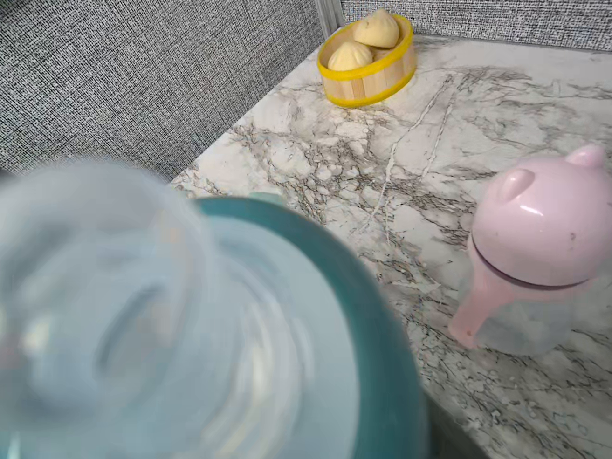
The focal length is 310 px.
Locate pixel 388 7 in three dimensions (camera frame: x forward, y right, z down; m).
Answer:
(0.666, 0.167, -0.433)

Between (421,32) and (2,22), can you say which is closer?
(2,22)

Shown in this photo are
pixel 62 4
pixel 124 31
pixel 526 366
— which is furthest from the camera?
pixel 124 31

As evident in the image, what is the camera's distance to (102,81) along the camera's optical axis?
537mm

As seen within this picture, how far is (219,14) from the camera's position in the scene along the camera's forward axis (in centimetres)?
62.9

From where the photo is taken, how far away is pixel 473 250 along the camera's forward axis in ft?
0.770

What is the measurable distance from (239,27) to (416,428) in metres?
0.774

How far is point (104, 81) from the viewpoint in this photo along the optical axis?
539 millimetres

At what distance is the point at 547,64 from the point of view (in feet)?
1.635

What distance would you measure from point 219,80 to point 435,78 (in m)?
0.444

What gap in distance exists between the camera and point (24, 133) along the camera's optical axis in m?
0.490

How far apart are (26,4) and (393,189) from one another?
628mm

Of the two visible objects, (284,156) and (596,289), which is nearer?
(596,289)

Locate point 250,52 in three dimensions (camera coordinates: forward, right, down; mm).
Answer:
(711, -135, -390)

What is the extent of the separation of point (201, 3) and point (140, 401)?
28.78 inches

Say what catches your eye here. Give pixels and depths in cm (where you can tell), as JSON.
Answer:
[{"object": "clear nipple", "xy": [99, 332]}, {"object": "teal collar", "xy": [374, 332]}, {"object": "pink-capped bottle", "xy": [544, 256], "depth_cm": 19.2}]

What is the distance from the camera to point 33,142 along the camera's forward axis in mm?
504

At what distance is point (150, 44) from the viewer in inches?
22.30
